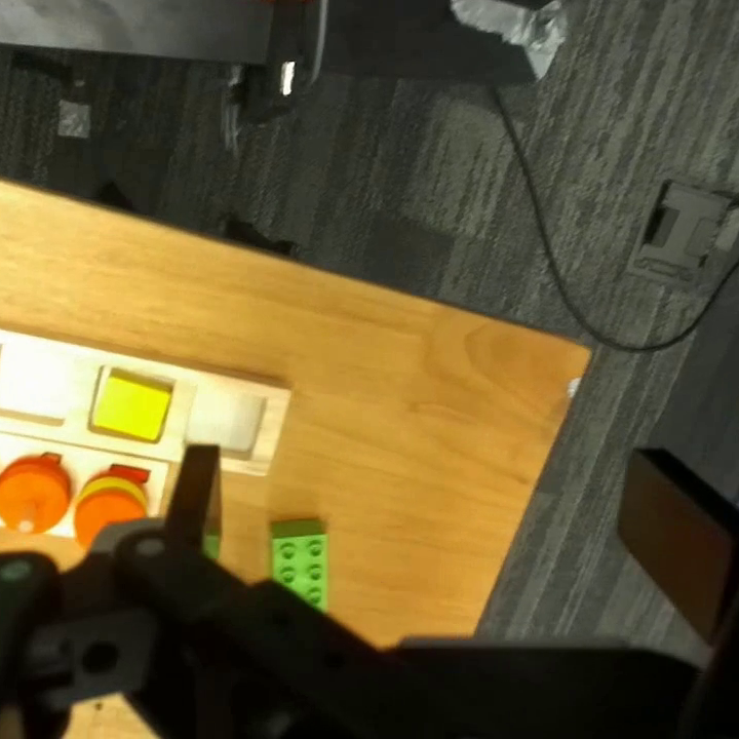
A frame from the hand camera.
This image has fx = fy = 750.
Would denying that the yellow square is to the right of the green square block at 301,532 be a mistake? No
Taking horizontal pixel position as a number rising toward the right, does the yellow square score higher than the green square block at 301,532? No
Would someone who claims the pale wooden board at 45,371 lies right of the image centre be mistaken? Yes
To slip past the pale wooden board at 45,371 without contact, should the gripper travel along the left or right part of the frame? Right
